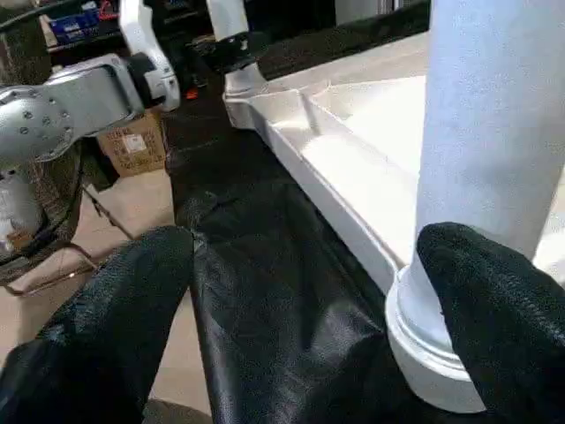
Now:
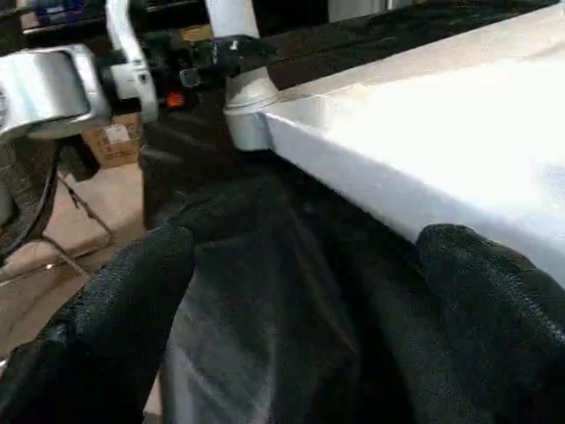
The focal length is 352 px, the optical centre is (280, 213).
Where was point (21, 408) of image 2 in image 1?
on the gripper
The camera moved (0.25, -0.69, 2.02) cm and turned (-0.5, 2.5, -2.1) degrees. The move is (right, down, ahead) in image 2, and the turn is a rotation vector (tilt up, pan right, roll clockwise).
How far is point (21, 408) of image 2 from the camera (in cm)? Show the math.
In image 1: it moves with the camera, so can't triangulate
Estimated depth ≈ 5.0 cm
